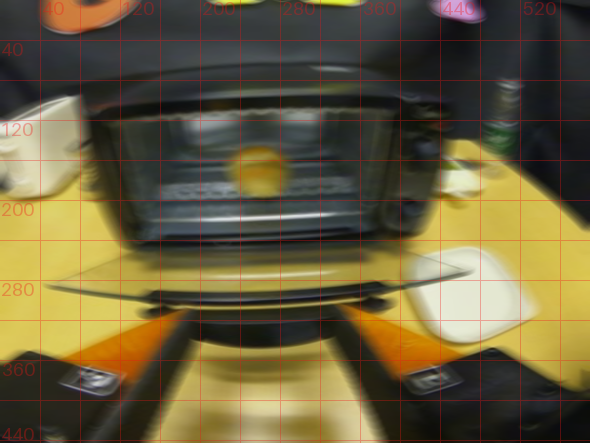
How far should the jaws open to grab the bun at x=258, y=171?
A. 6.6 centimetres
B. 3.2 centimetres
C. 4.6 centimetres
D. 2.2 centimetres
A
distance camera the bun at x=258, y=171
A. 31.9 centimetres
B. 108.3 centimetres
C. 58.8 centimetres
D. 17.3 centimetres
A
